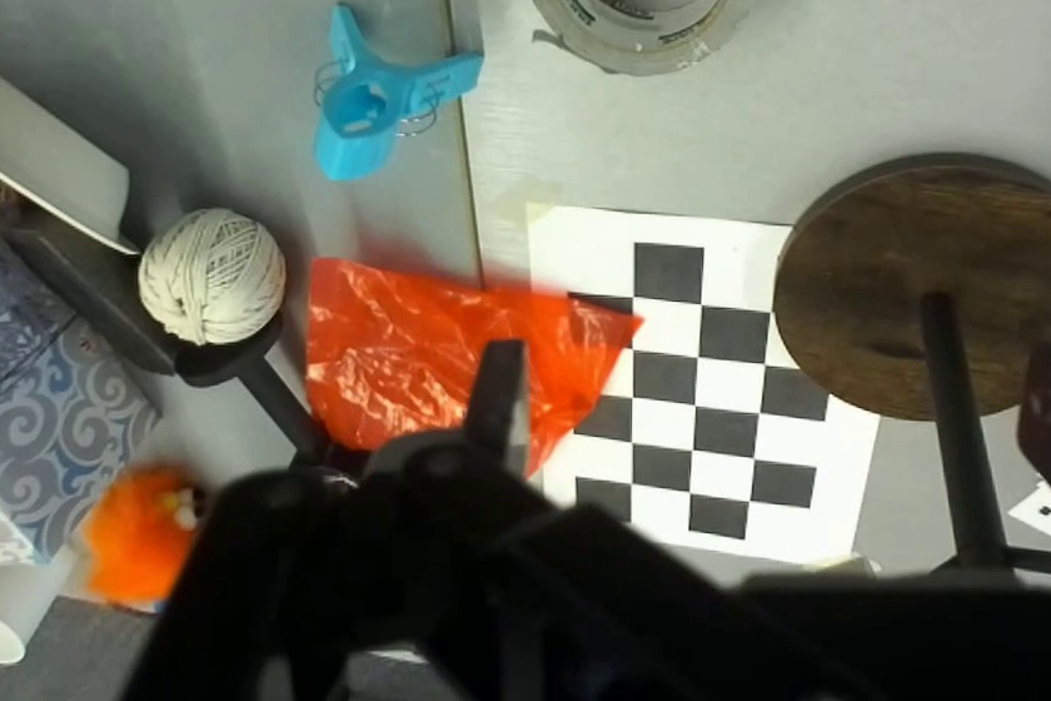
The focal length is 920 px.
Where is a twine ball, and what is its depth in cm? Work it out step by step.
Pixel: (214, 260)
Endpoints: (158, 321), (271, 236)
Span in the image = sqrt((271 - 158)**2 + (321 - 236)**2) = 141 px
Actual span ~ 8.0 cm
Distance from the camera = focal length * actual span / span in the image = 920 * 8.0 / 141 = 52.2 cm
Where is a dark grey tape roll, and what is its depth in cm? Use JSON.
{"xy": [636, 41], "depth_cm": 42.1}
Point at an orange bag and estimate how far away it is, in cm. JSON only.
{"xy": [403, 329], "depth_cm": 56.2}
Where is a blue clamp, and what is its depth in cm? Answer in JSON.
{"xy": [380, 95], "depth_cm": 42.6}
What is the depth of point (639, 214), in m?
0.516
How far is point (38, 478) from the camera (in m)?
0.591
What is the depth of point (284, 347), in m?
0.621
